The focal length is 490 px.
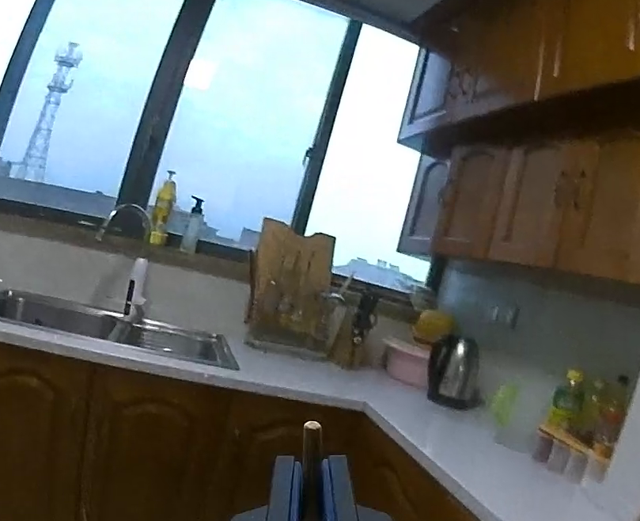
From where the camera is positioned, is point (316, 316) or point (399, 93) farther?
point (399, 93)

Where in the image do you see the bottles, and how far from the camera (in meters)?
[592, 405], 1.123 meters

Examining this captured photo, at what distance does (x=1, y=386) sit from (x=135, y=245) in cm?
71.4

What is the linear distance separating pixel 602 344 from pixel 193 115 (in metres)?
1.643

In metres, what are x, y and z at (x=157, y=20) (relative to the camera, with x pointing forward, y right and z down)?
(1.770, -0.651, -1.016)

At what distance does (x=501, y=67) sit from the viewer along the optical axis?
1.330m

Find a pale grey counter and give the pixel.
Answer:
(461, 429)

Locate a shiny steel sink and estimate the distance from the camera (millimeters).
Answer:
(101, 320), 1417 millimeters

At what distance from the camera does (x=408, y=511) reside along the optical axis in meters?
0.941

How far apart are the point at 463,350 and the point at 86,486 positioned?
1.182 metres

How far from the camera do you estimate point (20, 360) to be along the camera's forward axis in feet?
3.291

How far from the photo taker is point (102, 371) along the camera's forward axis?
1.071 metres

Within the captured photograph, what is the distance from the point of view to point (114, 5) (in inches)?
67.45

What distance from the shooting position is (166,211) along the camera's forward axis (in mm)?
1649

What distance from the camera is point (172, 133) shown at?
1.806 metres

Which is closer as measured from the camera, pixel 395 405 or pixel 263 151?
pixel 395 405

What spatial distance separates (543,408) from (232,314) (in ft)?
3.521

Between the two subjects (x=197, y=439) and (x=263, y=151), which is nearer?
(x=197, y=439)

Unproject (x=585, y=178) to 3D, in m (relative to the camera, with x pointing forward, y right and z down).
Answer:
(1.076, 0.654, -0.227)

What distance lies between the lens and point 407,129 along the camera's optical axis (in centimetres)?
187.1
